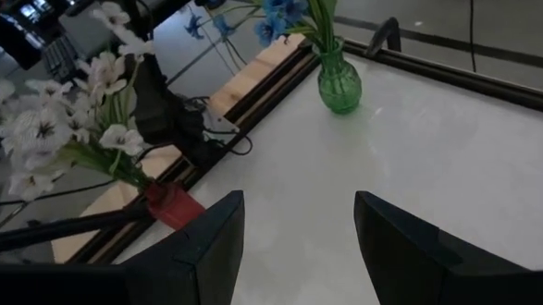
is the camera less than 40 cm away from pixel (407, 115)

no

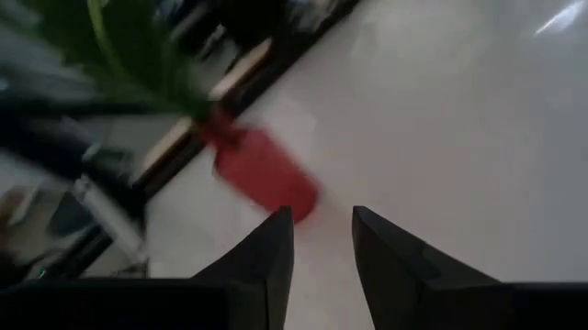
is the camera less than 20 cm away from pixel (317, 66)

no

